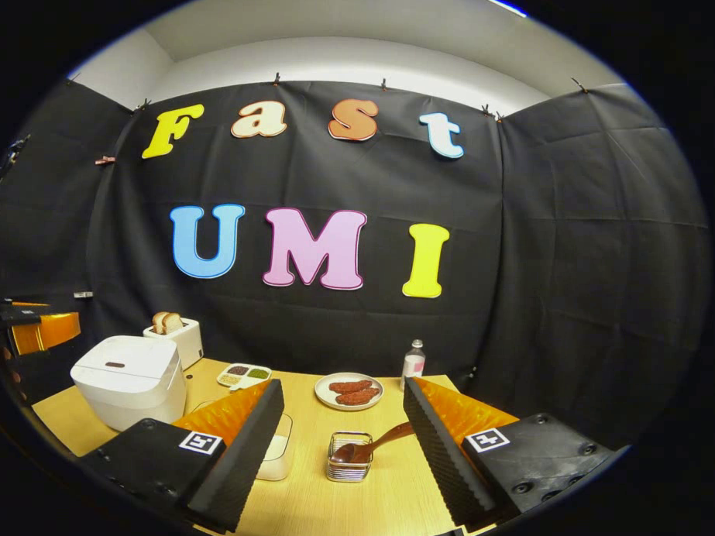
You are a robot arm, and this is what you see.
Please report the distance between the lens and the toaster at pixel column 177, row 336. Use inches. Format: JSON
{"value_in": 23.9}

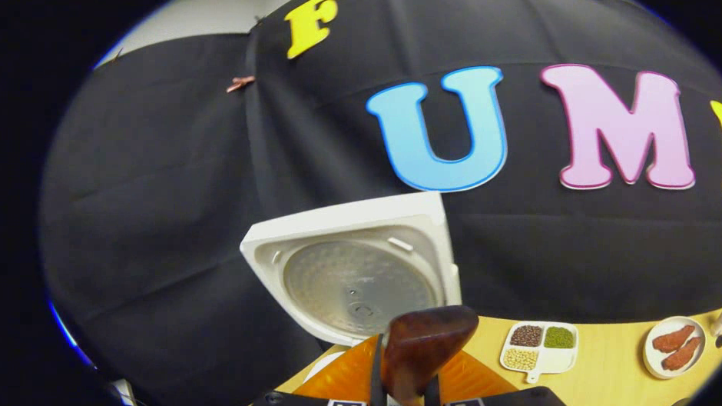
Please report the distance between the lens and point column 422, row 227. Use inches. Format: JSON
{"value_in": 7.2}

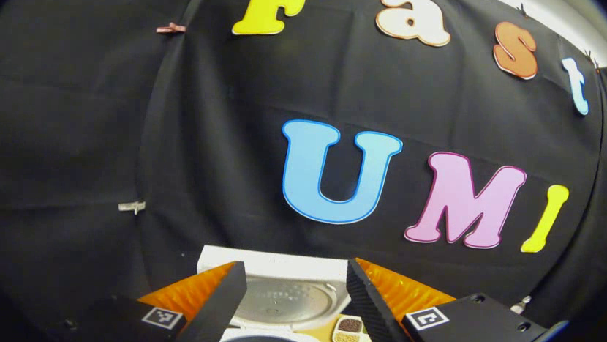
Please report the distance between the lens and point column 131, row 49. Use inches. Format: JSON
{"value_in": 20.3}

